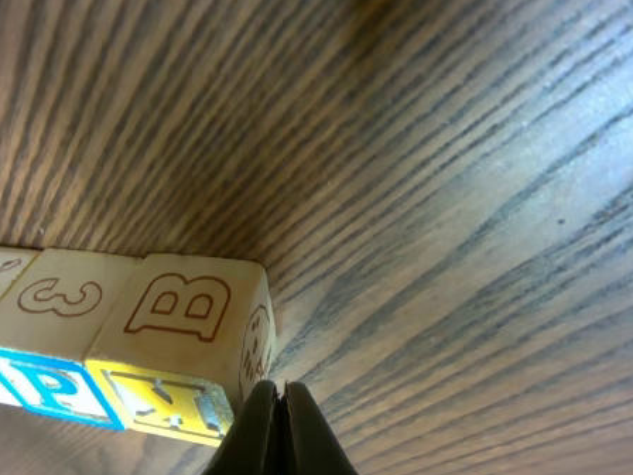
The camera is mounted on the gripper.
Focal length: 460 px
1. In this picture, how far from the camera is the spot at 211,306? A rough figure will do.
About 4 in
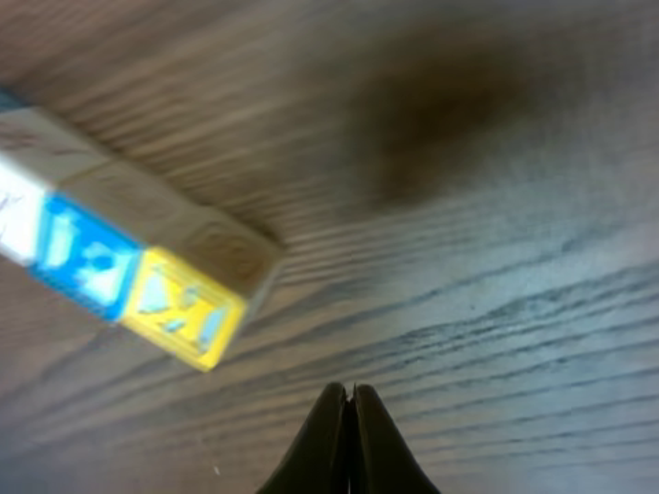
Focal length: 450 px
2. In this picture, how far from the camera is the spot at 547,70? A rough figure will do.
About 4 in
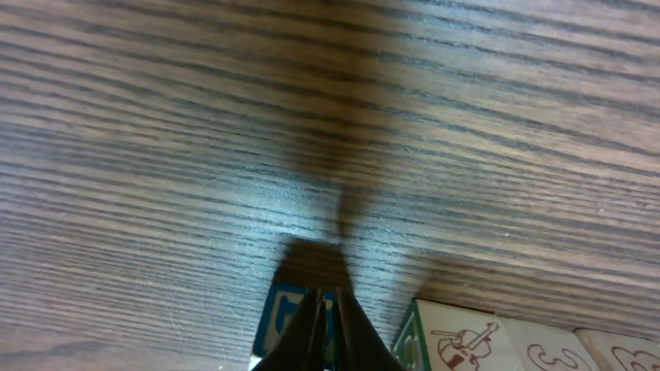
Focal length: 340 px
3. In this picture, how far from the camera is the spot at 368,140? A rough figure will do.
About 4 in
